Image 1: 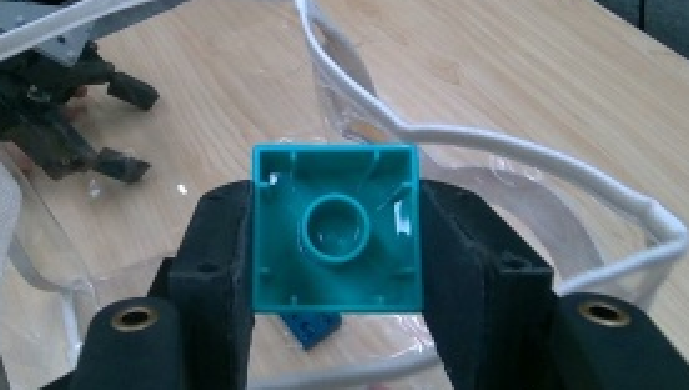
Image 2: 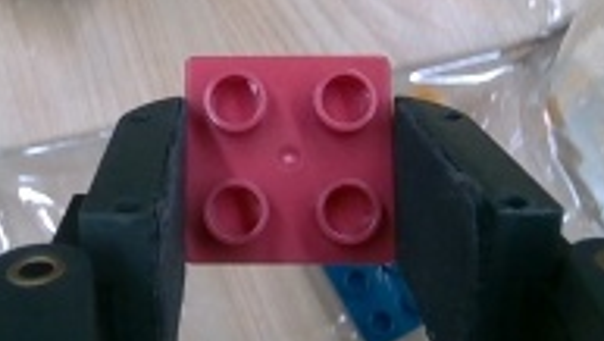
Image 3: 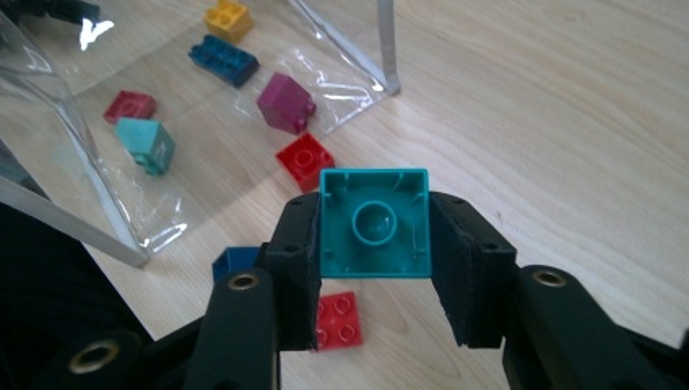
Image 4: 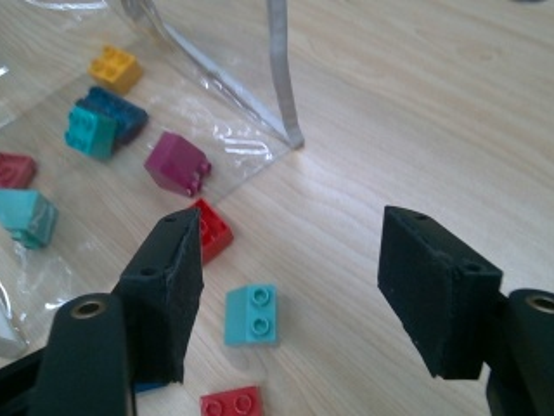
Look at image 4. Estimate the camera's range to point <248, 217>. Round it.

27 centimetres

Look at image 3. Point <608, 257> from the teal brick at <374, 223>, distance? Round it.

20 centimetres

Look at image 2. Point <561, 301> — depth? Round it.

8 centimetres

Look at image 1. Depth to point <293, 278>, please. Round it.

11 centimetres

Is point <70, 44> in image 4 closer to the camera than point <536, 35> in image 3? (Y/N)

N

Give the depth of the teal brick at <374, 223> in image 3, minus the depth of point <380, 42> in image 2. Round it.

-18 centimetres

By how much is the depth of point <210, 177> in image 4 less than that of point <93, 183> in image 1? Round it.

14 centimetres

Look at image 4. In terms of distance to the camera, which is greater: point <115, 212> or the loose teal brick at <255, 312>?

point <115, 212>

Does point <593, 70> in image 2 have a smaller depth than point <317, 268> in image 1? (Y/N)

N

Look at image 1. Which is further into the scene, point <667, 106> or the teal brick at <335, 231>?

point <667, 106>

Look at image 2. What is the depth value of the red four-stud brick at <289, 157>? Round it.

12 centimetres

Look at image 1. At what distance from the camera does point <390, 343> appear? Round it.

36 centimetres

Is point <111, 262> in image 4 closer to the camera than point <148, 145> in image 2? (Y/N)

N

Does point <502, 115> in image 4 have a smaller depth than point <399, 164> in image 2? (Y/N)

N

